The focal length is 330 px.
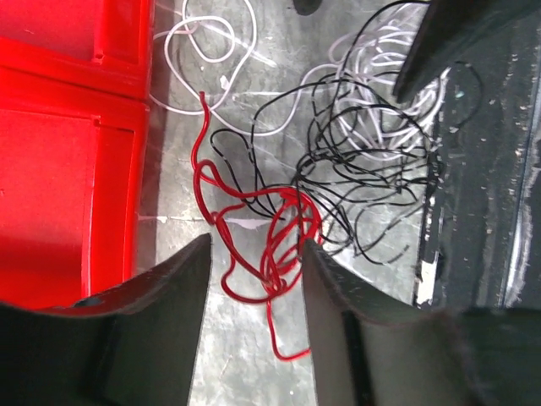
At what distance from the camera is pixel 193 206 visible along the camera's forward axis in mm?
210

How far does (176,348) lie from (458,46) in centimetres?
12.8

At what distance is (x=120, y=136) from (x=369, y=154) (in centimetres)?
14.7

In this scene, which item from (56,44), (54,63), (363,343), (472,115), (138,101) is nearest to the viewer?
(363,343)

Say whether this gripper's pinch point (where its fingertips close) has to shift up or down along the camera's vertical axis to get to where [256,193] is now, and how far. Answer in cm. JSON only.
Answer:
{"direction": "up", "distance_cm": 2.5}

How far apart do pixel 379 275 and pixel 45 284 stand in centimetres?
21.1

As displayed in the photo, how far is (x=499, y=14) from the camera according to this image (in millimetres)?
100

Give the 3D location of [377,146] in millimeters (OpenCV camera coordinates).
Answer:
(69, -37, 211)

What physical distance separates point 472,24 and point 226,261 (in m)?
0.175

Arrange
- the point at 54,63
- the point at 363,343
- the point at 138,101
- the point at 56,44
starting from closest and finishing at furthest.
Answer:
the point at 363,343 → the point at 54,63 → the point at 138,101 → the point at 56,44

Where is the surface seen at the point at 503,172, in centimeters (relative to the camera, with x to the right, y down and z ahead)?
(15.6, -2.2, 21.8)

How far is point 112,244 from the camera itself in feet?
0.564

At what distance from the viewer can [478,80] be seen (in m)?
0.208

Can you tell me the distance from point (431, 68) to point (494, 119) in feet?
0.455

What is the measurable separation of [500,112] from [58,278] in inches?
11.82

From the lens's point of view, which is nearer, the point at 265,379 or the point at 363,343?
the point at 363,343

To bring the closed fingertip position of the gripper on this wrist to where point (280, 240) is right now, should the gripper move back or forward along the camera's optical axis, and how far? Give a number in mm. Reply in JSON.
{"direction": "forward", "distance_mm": 63}

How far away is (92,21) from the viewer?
188 mm

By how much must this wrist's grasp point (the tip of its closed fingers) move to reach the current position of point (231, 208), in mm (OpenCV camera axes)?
(-18, -16, 60)

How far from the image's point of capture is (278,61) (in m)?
0.200

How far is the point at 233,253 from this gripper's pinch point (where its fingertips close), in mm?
62

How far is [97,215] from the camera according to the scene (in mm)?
163

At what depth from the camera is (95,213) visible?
0.162 meters

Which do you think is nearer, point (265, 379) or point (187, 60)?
point (187, 60)

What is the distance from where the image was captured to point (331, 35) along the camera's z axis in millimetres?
200

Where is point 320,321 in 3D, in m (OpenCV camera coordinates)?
(0.015, 0.034, 0.095)
